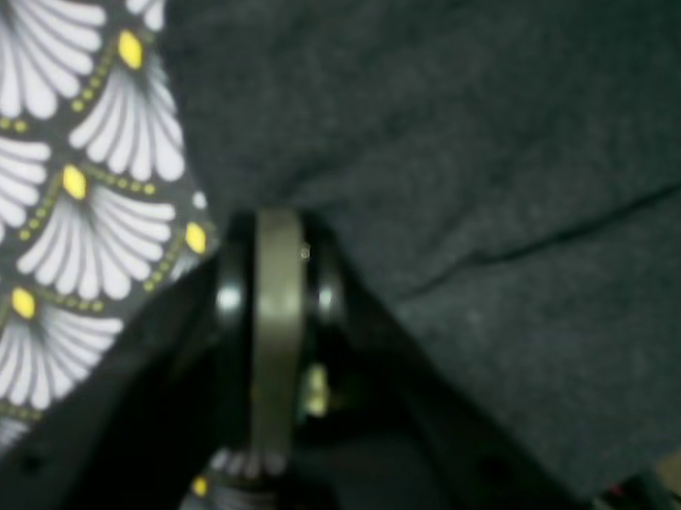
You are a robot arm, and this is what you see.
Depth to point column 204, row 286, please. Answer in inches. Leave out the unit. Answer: 3.7
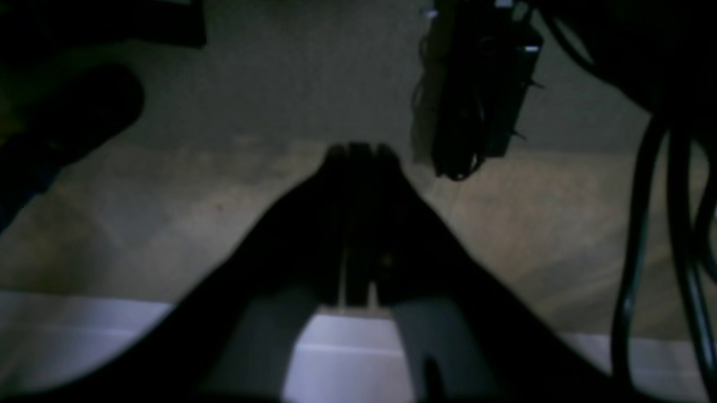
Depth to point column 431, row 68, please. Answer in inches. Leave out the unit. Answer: 24.5
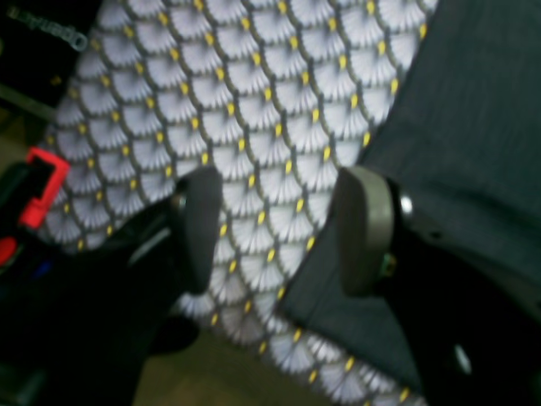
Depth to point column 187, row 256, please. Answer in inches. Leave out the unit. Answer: 3.5
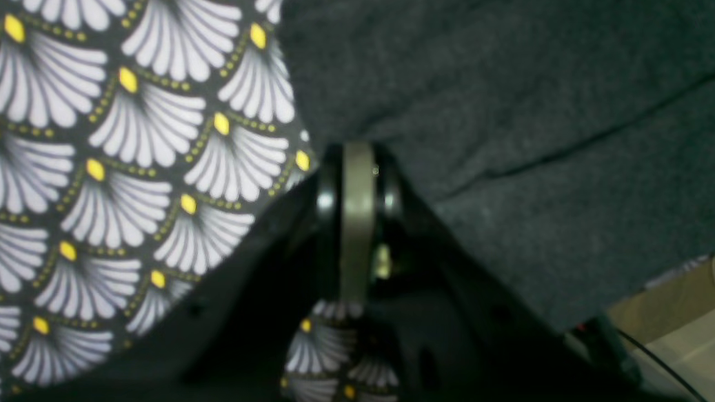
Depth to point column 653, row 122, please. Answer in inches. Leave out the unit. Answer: 5.1
